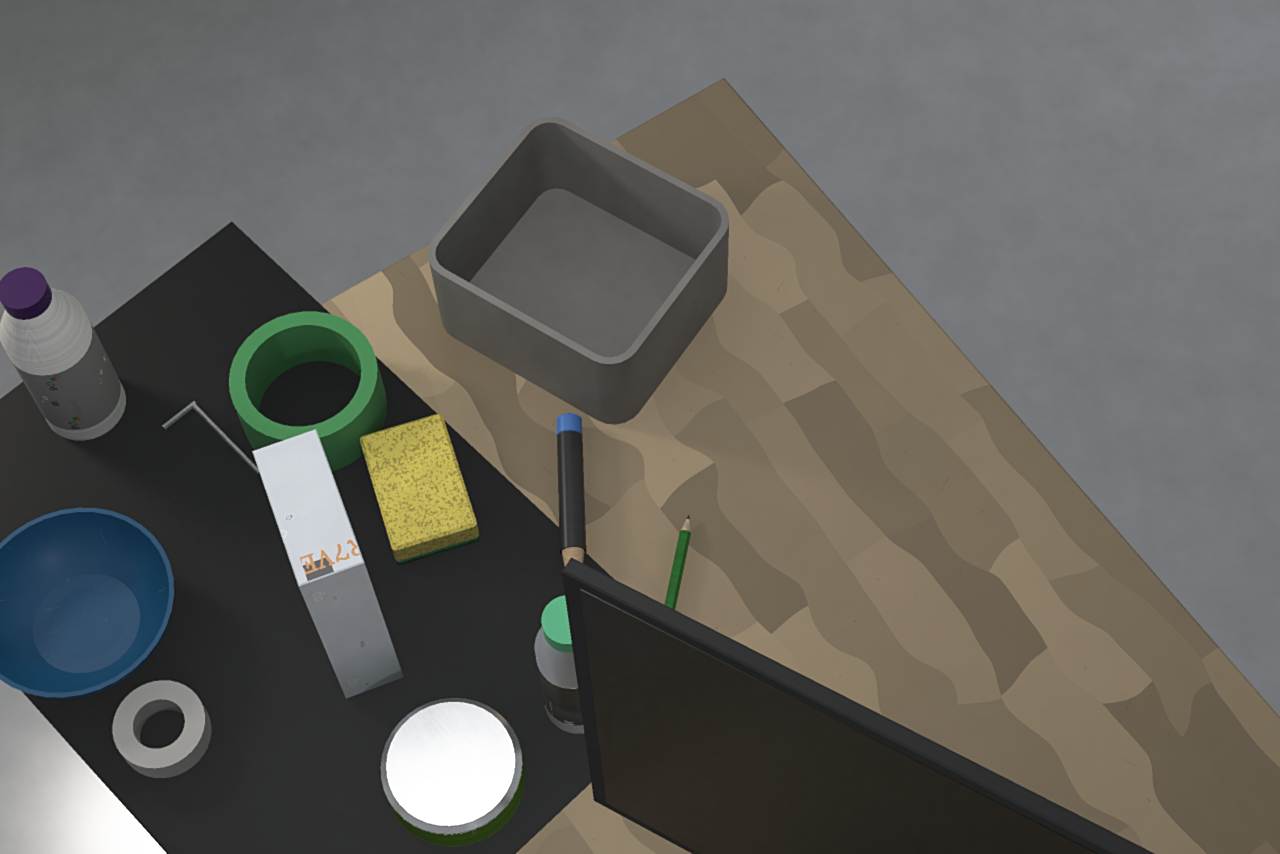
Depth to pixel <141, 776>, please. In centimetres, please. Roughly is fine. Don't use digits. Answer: one hundred twenty-eight centimetres
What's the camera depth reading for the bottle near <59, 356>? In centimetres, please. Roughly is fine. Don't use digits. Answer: one hundred thirty centimetres
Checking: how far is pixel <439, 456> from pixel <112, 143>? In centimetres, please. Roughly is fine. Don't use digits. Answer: one hundred eight centimetres
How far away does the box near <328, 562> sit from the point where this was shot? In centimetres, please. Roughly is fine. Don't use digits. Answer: one hundred fifteen centimetres
